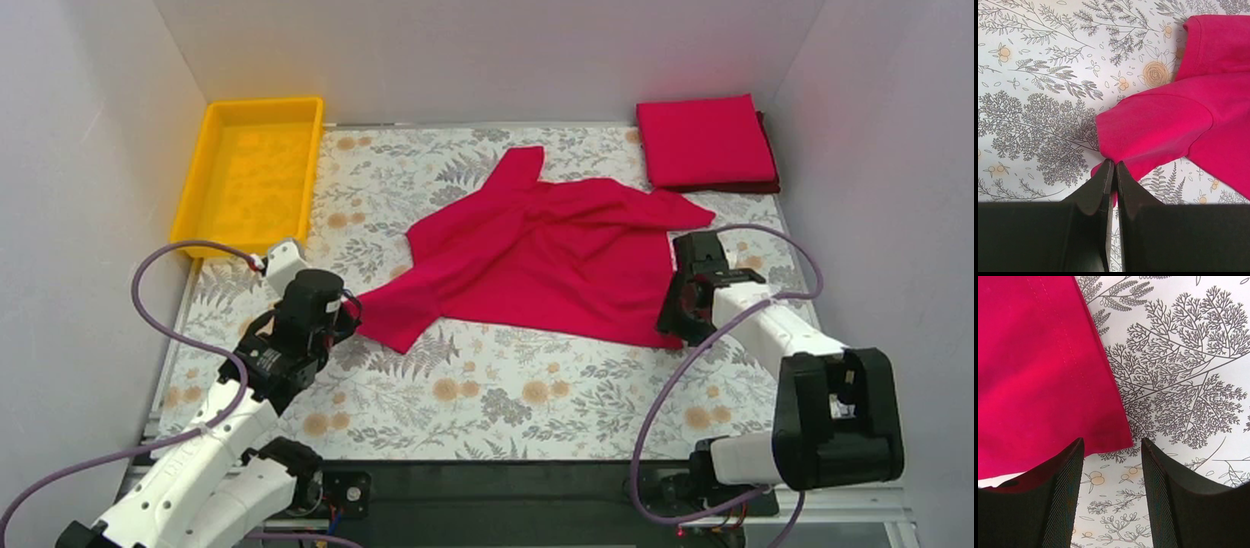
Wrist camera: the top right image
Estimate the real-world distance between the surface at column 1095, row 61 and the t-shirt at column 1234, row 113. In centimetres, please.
20.0
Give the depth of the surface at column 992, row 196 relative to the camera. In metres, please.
0.240
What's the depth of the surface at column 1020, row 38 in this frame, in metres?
0.254
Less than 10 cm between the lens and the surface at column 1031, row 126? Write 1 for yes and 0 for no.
0
